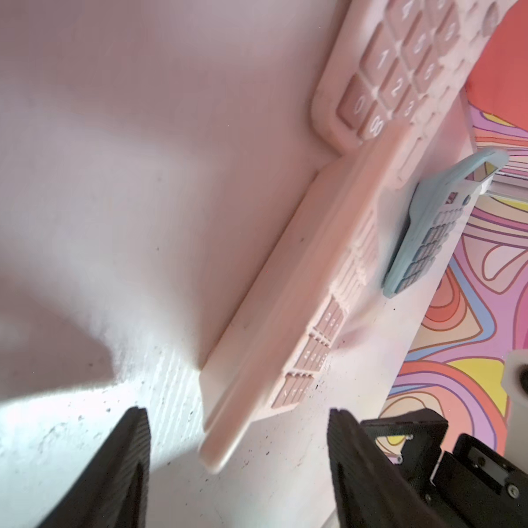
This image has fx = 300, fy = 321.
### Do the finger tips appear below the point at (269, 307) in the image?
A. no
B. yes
B

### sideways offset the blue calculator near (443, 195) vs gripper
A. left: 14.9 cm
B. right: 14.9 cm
B

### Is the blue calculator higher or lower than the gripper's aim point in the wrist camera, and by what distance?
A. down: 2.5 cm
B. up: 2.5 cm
B

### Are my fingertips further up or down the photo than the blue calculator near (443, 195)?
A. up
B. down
B

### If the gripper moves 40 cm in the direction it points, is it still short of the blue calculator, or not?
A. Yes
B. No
B

